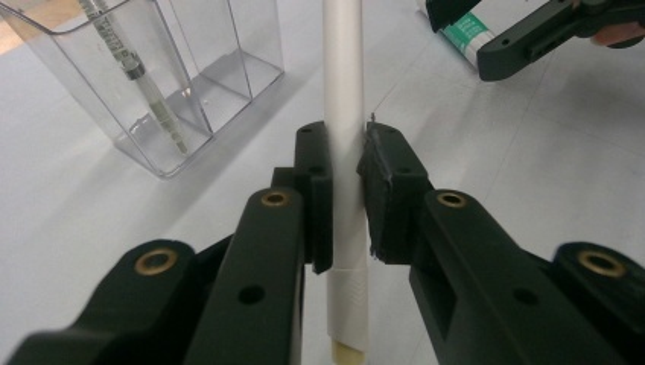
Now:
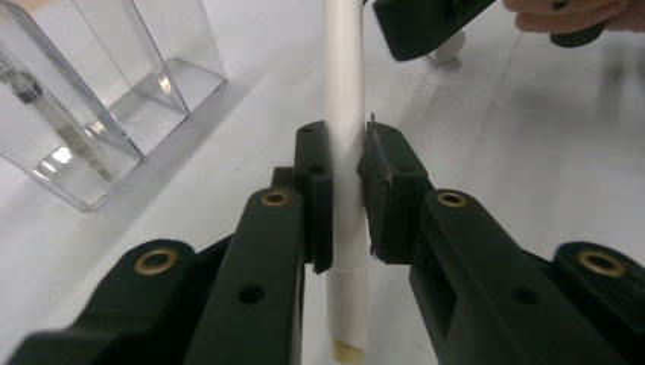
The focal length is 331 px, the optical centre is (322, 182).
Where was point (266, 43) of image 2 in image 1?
[319, 41]
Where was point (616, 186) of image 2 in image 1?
[638, 189]
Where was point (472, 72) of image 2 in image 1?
[508, 80]
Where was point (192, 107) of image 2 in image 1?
[254, 93]
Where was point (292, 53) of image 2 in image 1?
hidden
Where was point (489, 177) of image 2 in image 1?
[521, 173]
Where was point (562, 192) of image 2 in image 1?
[587, 191]
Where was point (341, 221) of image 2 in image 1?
moved
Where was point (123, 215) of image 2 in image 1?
[196, 183]
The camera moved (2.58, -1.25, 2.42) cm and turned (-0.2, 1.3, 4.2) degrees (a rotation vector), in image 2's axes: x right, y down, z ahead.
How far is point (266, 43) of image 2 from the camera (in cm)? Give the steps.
Same point in image 1: (319, 41)
Lens distortion: small
Without the rotation = (319, 41) rotated by (0.2, -1.3, -4.2) degrees = (301, 40)
Shift in x = 301 - 266 = 35 px
Pixels from centre = 301 - 322 = -21 px
Depth = (focal length * move right - pixels from centre * move ahead) / shift = (331 * 2.58 - (-21) * 2.42) / 35 = (853.98 - (-50.82)) / 35 = 904.8 / 35 = 25.9 cm
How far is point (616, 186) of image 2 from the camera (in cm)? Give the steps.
Same point in image 1: (638, 189)
Lens distortion: small
Without the rotation = (638, 189) rotated by (0.2, -1.3, -4.2) degrees = (624, 165)
Shift in y = 165 - 186 = -21 px
Pixels from centre = 165 - 182 = -17 px
Depth = (focal length * move down - pixels from centre * move ahead) / shift = (331 * (-1.25) - (-17) * 2.42) / (-21) = (-413.75 - (-41.14)) / (-21) = -372.61 / (-21) = 17.7 cm
